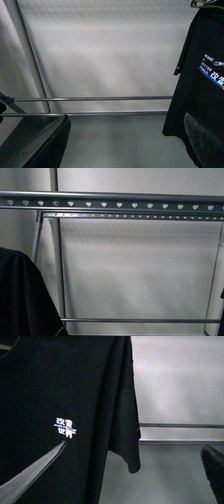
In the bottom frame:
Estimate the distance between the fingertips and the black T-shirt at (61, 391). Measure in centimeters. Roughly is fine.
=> About 22 centimeters
